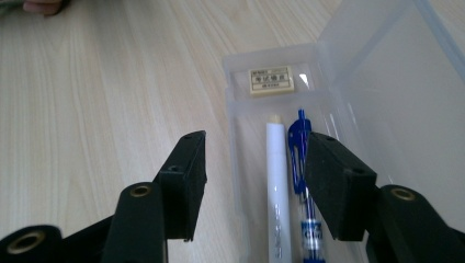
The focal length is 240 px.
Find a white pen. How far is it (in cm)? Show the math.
Location: (279, 185)
Opposite edges: (268, 190), (288, 189)
Size in the image = sqrt((288 - 268)**2 + (190 - 189)**2) = 20 px
Physical size ~ 1.2 cm
Distance from the camera = focal length * physical size / size in the image = 240 * 1.2 / 20 = 14.4 cm
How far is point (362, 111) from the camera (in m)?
0.141
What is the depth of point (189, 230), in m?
0.075
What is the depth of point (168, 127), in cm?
18.7
